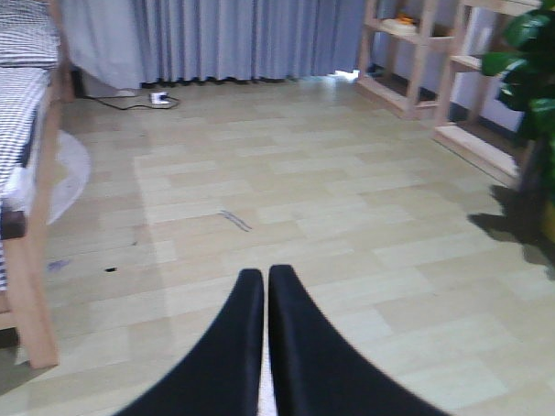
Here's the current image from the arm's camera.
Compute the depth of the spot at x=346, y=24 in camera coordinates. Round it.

approx. 3.4 m

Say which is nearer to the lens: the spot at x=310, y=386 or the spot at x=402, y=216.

the spot at x=310, y=386

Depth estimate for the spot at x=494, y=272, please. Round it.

approx. 1.6 m

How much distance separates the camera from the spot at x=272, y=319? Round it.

approx. 0.1 m

